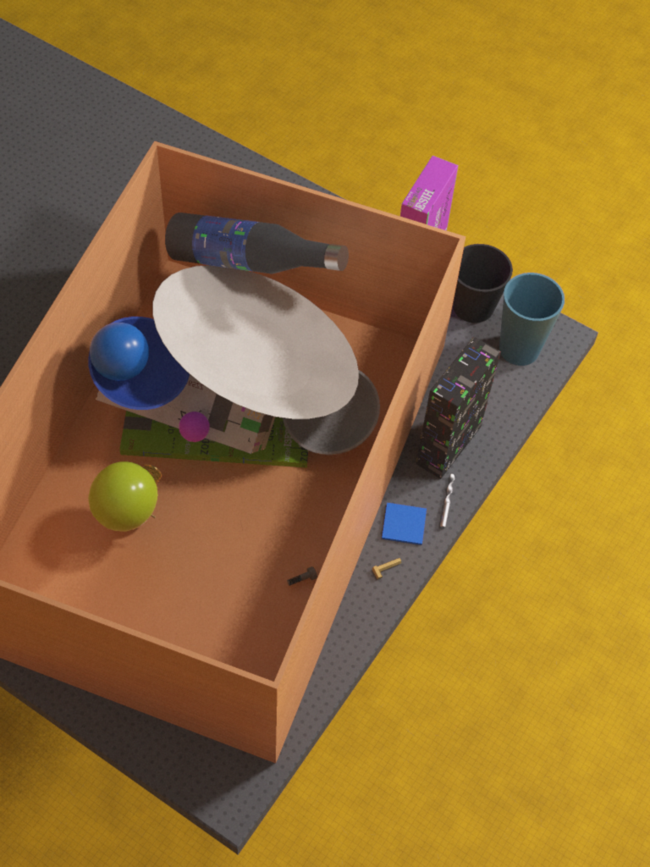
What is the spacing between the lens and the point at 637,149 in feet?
9.574

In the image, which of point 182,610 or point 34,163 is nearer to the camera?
point 182,610

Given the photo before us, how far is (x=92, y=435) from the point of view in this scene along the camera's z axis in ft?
5.252

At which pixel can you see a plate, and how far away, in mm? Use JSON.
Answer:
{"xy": [256, 342], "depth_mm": 1562}

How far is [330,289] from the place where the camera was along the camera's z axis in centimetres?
167.9

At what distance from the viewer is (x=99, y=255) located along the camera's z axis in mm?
1509

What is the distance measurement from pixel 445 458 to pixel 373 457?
0.223 m

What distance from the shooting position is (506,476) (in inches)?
96.21

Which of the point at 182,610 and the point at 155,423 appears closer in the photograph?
the point at 182,610

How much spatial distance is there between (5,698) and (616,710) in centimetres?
103.9

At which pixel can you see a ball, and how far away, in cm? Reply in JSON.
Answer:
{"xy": [194, 426], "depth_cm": 148.9}

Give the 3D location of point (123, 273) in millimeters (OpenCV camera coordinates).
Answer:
(-252, -199, 1605)

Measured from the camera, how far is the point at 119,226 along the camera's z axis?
5.056 feet

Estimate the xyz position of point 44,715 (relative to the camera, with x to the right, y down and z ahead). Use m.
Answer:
(-0.311, 0.312, 1.426)

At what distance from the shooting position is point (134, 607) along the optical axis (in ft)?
4.854

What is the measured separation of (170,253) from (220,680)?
58.9 cm

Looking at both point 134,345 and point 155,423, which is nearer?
point 134,345

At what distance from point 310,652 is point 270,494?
261 millimetres

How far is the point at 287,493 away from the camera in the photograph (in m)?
1.568
